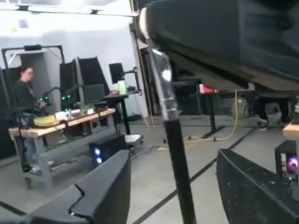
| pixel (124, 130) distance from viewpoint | 5.48m |
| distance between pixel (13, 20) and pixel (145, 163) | 3.64m |
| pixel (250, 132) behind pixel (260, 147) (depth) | 0.84m |
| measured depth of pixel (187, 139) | 5.01m |
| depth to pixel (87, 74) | 4.87m |
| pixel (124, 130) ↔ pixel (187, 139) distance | 1.29m |
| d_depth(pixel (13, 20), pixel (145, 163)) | 0.94m |
